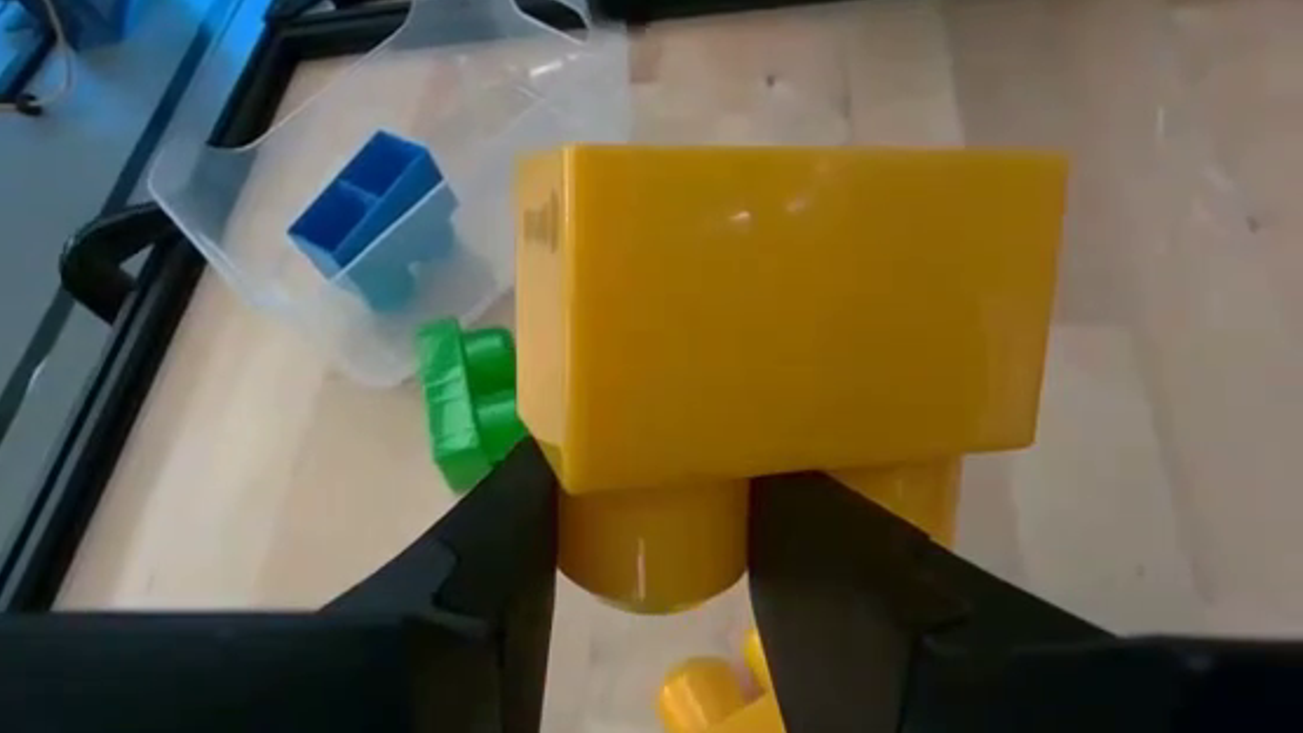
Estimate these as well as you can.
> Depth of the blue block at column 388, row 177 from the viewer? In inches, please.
roughly 13.3 inches
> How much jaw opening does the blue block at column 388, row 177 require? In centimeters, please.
roughly 6.1 centimeters
